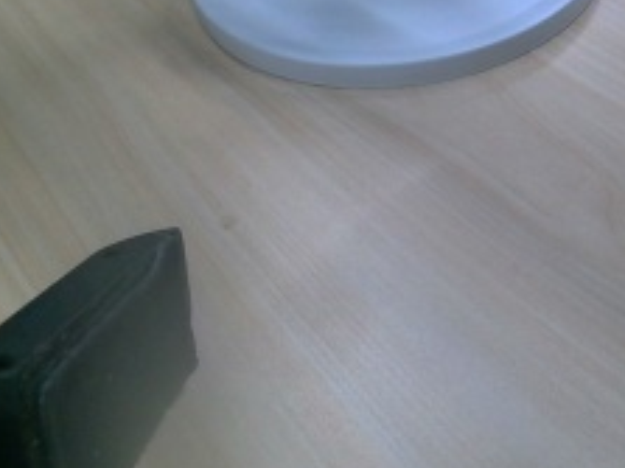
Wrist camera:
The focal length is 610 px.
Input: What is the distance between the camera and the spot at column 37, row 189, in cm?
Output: 25.4 cm.
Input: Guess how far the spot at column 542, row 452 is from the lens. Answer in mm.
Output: 153 mm.
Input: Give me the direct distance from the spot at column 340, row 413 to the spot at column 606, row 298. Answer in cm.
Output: 8.6 cm.
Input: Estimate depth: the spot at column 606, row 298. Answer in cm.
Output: 17.3 cm.
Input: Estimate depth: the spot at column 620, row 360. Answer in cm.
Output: 16.1 cm.
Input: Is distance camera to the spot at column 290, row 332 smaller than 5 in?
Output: No.
